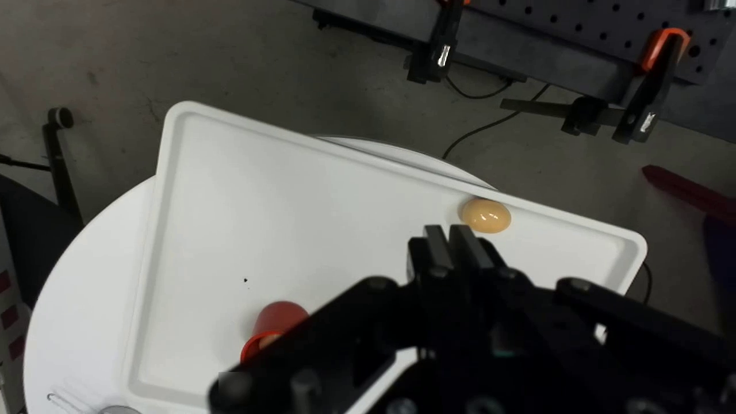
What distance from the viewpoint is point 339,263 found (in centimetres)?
61.5

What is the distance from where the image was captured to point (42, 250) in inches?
34.84

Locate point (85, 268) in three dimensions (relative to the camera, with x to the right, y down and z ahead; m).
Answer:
(-0.407, 0.089, 0.610)

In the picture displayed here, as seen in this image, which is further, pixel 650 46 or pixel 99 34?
pixel 99 34

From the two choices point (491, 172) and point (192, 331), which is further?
point (491, 172)

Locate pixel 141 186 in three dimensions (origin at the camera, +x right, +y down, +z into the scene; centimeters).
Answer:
(-30.9, -2.8, 57.8)

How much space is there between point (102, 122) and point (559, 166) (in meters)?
1.502

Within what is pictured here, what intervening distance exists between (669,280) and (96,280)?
1.771 metres

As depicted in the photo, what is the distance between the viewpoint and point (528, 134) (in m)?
1.385

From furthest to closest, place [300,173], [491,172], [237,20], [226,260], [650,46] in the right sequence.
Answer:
1. [491,172]
2. [237,20]
3. [226,260]
4. [300,173]
5. [650,46]

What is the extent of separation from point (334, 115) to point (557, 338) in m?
1.318

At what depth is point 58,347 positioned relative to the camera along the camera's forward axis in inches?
25.43

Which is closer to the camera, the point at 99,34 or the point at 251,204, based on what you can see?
the point at 251,204

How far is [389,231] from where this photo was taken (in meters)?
0.599

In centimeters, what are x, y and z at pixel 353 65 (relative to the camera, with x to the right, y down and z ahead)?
(-4.3, -44.3, 131.7)

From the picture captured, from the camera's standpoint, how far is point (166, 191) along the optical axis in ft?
1.857

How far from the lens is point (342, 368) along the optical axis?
100 mm

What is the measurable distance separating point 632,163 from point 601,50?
121.1 cm

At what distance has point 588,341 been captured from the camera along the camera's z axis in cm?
9.2

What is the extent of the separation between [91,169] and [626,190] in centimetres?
179.7

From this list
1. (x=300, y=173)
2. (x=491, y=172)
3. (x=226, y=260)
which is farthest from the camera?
(x=491, y=172)

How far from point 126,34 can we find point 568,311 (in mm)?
1518

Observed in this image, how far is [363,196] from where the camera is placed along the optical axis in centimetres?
58.0
